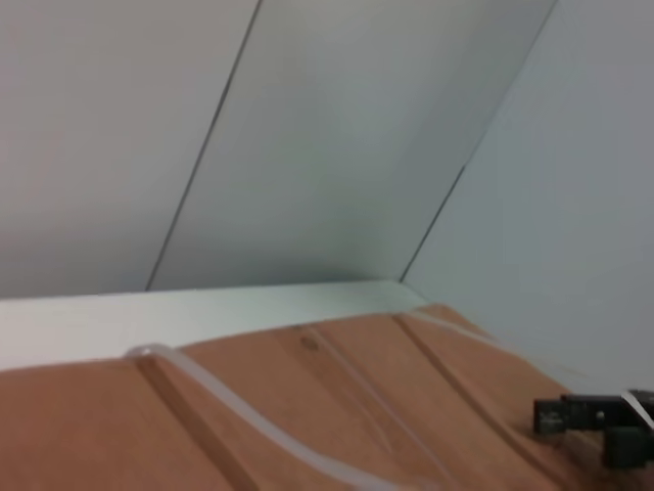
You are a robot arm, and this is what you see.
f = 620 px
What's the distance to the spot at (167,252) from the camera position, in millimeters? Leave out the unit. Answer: 692
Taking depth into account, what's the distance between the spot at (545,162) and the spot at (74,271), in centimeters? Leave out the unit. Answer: 59.7
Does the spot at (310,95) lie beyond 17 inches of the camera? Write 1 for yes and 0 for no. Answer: 1
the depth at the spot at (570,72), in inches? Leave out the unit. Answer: 31.8
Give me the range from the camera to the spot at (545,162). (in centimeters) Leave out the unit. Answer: 83.0
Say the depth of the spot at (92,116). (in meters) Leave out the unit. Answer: 0.560
